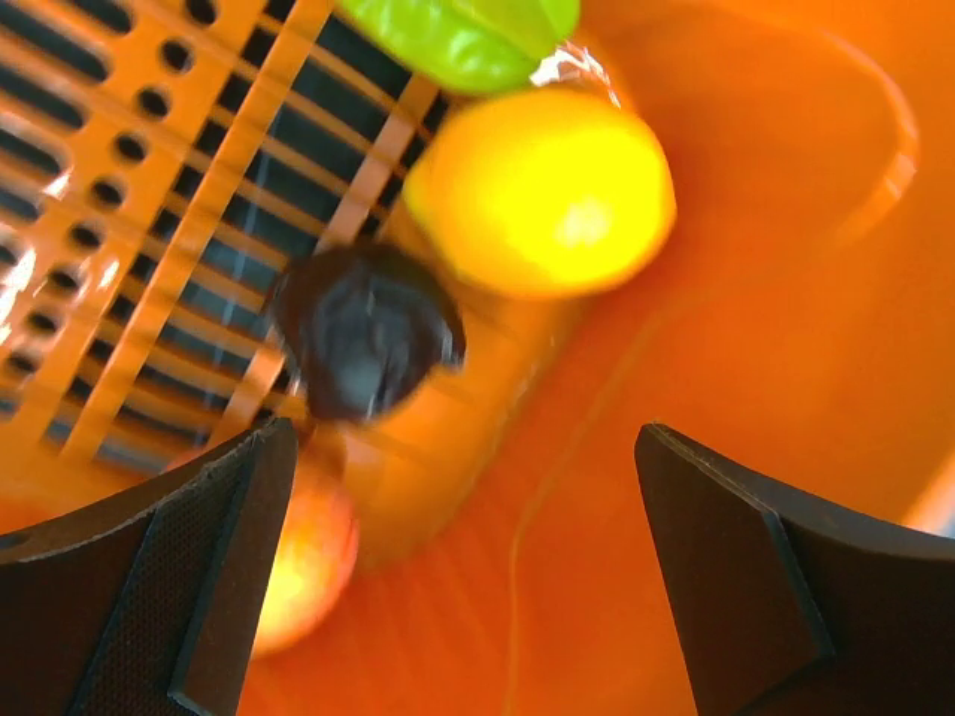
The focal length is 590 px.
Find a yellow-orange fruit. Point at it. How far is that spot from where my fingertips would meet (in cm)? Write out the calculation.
Where the fingertips would meet: at (465, 433), depth ≈ 14.9 cm
Yellow-orange fruit: at (545, 187), depth ≈ 16.3 cm
Ahead = object depth - fingertip depth = 16.3 - 14.9 = 1.4 cm
Right of the fingertips ≈ 2.2 cm
Down from the fingertips ≈ -6.7 cm
Straight-line distance = sqrt(ahead^2 + right^2 + down^2) = sqrt(1.4^2 + 2.2^2 + (-6.7)^2) = 7.2 cm
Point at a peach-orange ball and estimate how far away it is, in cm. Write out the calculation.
Position in the image: (306, 560)
Edges: (295, 641), (334, 479)
Span in pixels = sqrt((334 - 295)^2 + (641 - 479)^2) = 167 px
Actual span ≈ 5.4 cm
Distance = focal length * actual span / span in pixels = 590 * 5.4 / 167 = 19.1 cm
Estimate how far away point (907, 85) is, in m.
0.14
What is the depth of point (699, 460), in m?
0.11
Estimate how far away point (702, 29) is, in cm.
17.9
